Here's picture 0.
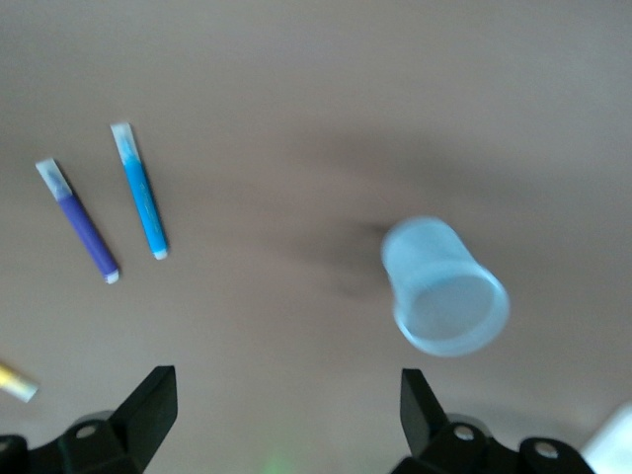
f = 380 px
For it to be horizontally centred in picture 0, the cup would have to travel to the left.
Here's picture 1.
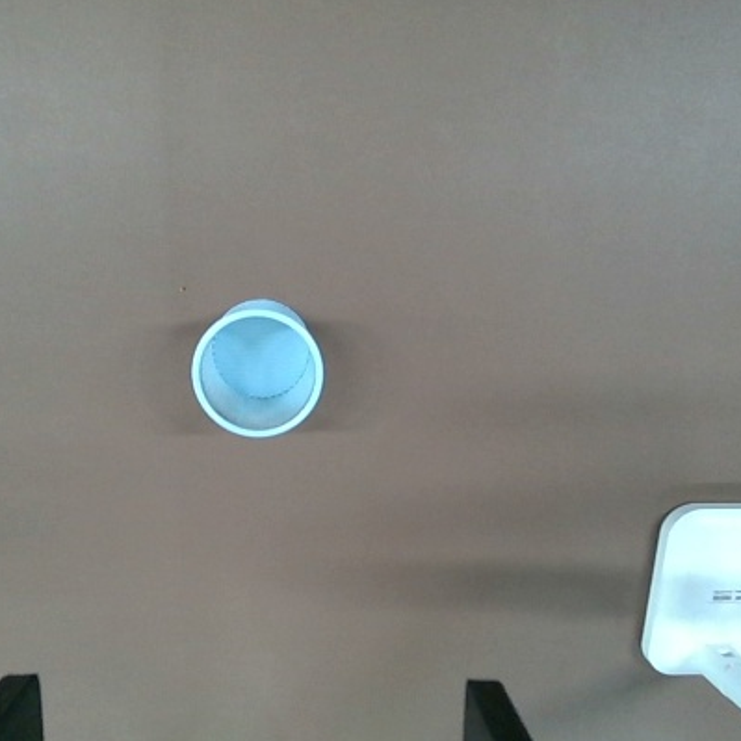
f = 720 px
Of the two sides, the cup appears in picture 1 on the left.
